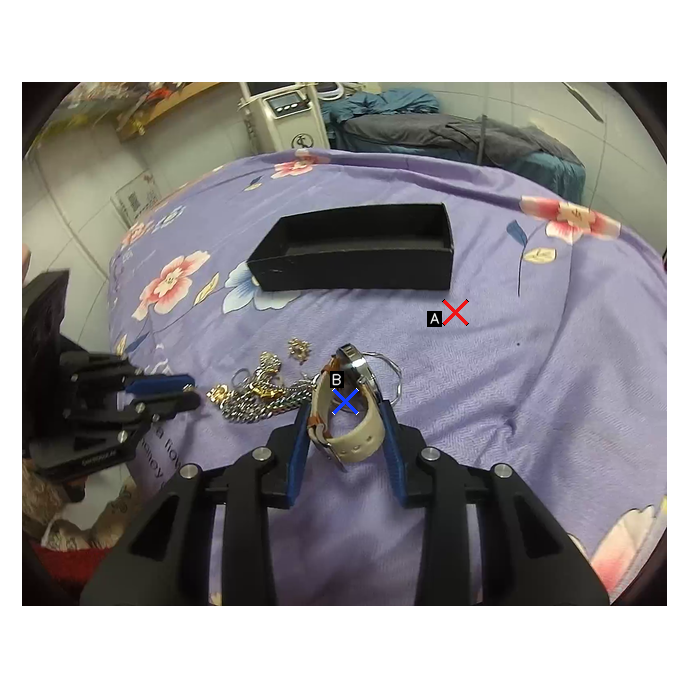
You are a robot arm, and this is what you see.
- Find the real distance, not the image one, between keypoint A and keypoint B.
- 4.4 inches.
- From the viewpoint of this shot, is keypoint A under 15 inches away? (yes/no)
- Yes.
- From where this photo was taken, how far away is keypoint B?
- 6.3 inches.
